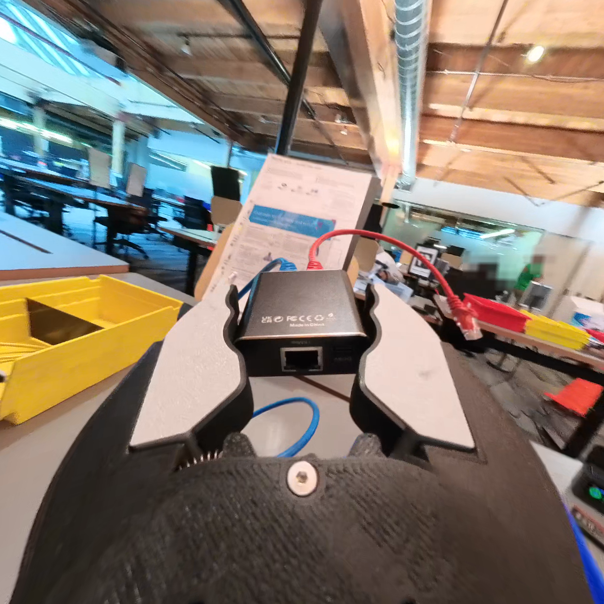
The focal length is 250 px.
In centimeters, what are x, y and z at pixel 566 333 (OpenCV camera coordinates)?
(148.9, 17.8, 142.6)

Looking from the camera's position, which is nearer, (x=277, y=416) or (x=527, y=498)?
(x=527, y=498)

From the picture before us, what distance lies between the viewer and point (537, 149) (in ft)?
13.492

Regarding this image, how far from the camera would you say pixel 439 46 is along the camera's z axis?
308.1cm

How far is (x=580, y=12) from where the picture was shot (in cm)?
205.9

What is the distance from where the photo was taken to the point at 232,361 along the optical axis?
8.1 centimetres

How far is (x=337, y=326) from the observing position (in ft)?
0.315

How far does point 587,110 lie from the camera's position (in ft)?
9.806

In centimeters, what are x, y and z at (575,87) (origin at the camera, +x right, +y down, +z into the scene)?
(321.0, -251.5, 297.8)

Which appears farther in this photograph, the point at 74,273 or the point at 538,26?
the point at 538,26

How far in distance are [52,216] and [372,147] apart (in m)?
4.735

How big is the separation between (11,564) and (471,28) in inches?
153.65

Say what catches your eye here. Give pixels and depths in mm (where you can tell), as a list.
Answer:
- red ethernet cord (408, 248)
- small black switch (299, 310): 105 mm
- blue ethernet cord (288, 267)

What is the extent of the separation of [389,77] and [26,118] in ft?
19.918

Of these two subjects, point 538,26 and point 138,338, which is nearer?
point 138,338

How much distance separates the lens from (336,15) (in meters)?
1.903

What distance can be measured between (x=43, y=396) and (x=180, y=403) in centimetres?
40.9

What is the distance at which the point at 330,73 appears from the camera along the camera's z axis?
12.937 feet
